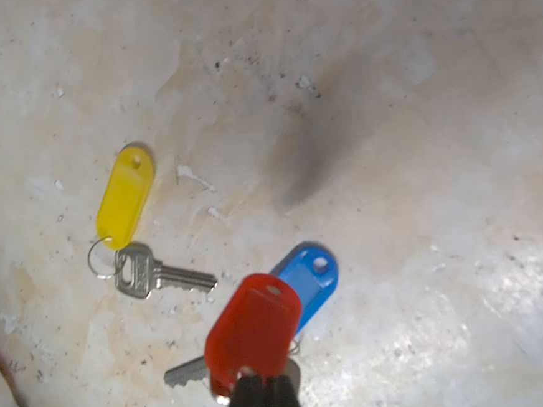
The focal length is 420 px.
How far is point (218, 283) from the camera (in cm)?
19.4
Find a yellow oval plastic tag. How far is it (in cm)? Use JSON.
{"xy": [131, 178], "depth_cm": 19.8}
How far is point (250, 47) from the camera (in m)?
0.18
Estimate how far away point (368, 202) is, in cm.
17.2
